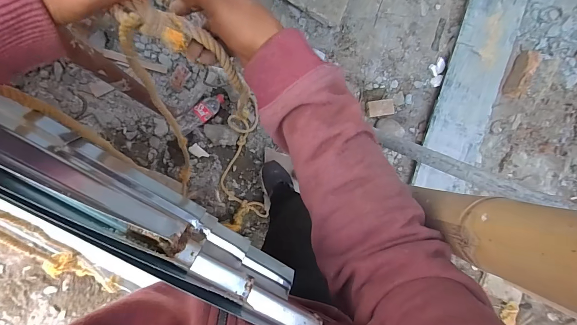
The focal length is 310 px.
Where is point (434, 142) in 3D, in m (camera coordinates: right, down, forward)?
(0.535, -0.072, 1.140)

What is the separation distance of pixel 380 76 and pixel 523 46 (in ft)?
1.75

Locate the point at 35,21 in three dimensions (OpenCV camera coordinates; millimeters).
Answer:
(-134, -75, 165)

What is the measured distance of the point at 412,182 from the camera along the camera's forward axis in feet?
3.71

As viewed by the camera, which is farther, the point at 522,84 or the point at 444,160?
the point at 522,84

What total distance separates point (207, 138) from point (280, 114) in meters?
0.91

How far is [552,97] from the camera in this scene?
1.16 metres

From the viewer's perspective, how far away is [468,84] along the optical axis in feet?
3.71

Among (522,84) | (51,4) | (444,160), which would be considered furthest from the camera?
(522,84)

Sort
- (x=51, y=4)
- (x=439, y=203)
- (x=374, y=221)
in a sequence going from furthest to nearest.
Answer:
1. (x=439, y=203)
2. (x=374, y=221)
3. (x=51, y=4)

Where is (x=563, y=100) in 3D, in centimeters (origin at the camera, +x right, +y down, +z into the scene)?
(103.0, -23.0, 116.4)

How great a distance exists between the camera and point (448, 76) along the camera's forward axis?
1.13m

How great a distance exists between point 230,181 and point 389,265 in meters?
0.96

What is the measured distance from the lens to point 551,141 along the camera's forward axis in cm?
117.0

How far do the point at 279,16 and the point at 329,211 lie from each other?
3.357ft

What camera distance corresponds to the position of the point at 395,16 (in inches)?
43.70

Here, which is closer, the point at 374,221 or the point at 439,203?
the point at 374,221

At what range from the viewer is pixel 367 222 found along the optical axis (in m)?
0.26

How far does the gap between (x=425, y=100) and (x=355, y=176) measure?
1.04 meters

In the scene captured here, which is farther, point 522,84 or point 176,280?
point 522,84

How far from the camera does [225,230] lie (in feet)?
1.11

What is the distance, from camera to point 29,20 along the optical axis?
0.533ft

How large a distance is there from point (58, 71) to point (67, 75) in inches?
1.14
